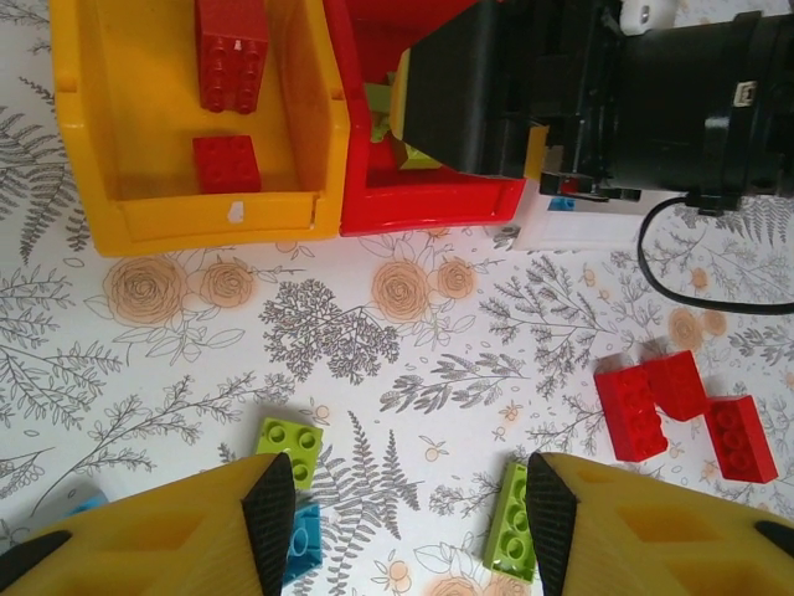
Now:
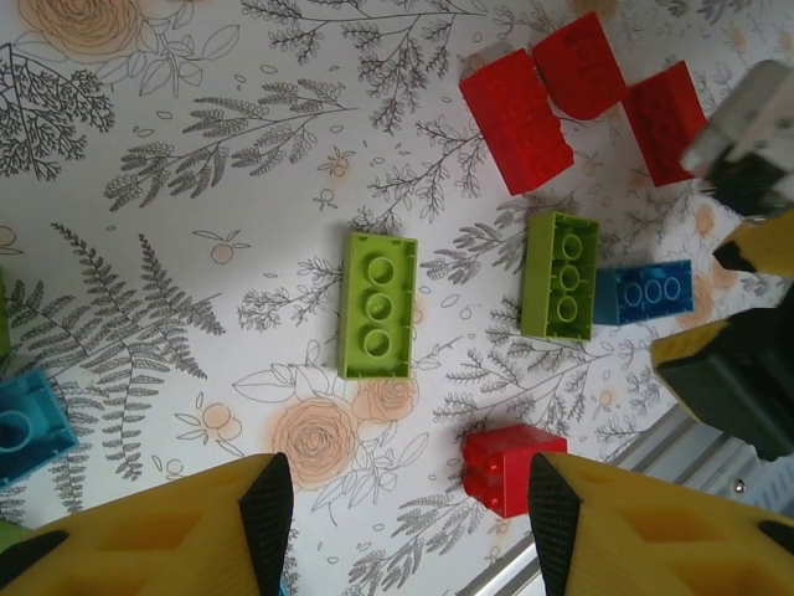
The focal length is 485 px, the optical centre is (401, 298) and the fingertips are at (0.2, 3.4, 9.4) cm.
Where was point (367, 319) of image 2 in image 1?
[511, 528]
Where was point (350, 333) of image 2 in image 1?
[500, 535]
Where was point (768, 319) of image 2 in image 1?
out of view
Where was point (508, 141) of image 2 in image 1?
[623, 423]
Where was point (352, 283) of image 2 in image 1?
[509, 499]
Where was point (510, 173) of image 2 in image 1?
[620, 445]
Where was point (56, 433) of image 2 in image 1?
[309, 551]
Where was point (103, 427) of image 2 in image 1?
[332, 556]
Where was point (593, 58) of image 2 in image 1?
[687, 380]
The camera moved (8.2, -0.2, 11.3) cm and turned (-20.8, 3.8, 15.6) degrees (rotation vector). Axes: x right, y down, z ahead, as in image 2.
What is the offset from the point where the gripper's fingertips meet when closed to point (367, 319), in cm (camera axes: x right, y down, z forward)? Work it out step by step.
Match in image 1: (511, 528)
Lens distortion: small
Corrected for the turn = (511, 528) rotated by (20.8, -3.8, -15.6) degrees = (499, 308)
Shift in x = 499 - 367 = 132 px
Pixels from centre = 499 - 401 = 98 px
Depth = (focal length × move right - pixels from centre × move ahead) / shift = (485 × 8.2 - 98 × 11.3) / 132 = (3977 - 1107.4) / 132 = 2869.6 / 132 = 21.7 cm
Right of the camera = (x - centre x) × depth / focal length = (367 - 401) × 21.7 / 485 = -1.5 cm
Down from the camera = (y - centre y) × depth / focal length = (319 - 298) × 21.7 / 485 = 0.9 cm
Offset = (right, down, depth) - fingertips = (-1.5, 0.9, 21.7) - (0.2, 3.4, 9.4) = (-1.7, -2.5, 12.3) cm
Between the fingers? no
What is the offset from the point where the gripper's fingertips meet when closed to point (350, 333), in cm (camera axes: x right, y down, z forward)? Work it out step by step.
Match in image 1: (500, 535)
Lens distortion: small
Corrected for the turn = (500, 535) rotated by (20.8, -3.8, -15.6) degrees = (491, 316)
Shift in x = 491 - 350 = 141 px
Pixels from centre = 491 - 401 = 90 px
Depth = (focal length × move right - pixels from centre × move ahead) / shift = (485 × 8.2 - 90 × 11.3) / 141 = (3977 - 1017) / 141 = 2960 / 141 = 21.0 cm
Right of the camera = (x - centre x) × depth / focal length = (350 - 401) × 21.0 / 485 = -2.2 cm
Down from the camera = (y - centre y) × depth / focal length = (333 - 298) × 21.0 / 485 = 1.5 cm
Offset = (right, down, depth) - fingertips = (-2.2, 1.5, 21.0) - (0.2, 3.4, 9.4) = (-2.4, -1.9, 11.6) cm
Between the fingers? no
